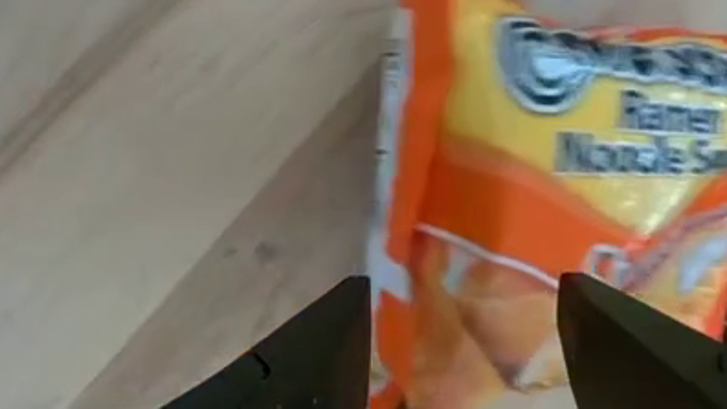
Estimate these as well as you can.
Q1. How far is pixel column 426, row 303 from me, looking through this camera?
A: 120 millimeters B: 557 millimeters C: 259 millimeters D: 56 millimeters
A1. A

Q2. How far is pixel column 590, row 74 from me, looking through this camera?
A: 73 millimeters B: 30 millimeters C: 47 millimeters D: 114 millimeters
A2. D

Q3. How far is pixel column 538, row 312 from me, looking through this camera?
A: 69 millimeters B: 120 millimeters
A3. B

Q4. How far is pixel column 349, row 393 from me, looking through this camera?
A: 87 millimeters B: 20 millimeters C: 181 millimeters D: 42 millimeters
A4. A

